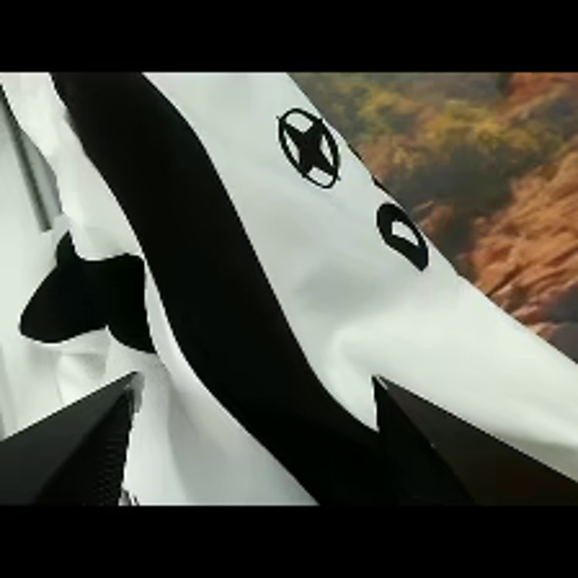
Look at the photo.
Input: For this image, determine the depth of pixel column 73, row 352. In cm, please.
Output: 48.7cm.
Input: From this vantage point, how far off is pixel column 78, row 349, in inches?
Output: 19.0in.
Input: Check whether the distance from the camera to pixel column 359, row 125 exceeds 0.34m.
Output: Yes.
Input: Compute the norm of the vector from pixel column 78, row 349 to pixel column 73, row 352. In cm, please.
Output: 0.6cm.
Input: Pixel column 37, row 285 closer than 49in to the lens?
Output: Yes.
